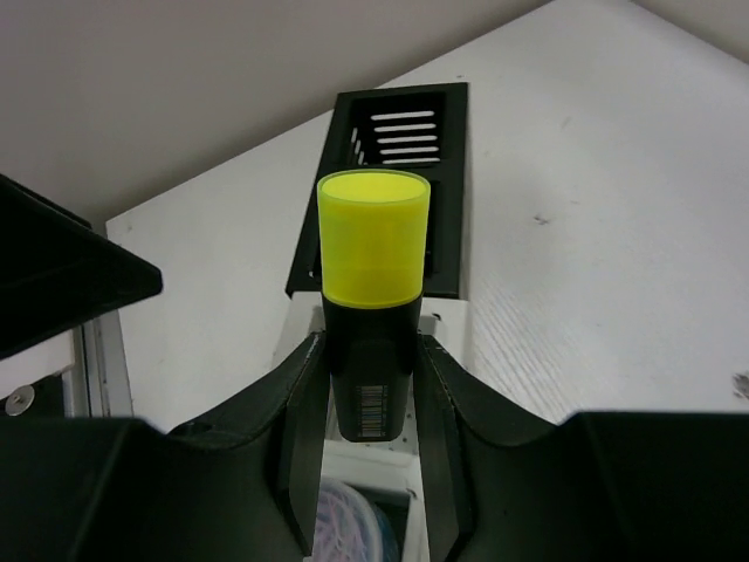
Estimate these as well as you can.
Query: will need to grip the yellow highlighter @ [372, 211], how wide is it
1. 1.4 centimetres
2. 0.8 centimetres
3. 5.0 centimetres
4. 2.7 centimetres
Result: 4. 2.7 centimetres
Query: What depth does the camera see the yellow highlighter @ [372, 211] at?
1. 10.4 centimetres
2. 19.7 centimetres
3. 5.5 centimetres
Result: 1. 10.4 centimetres
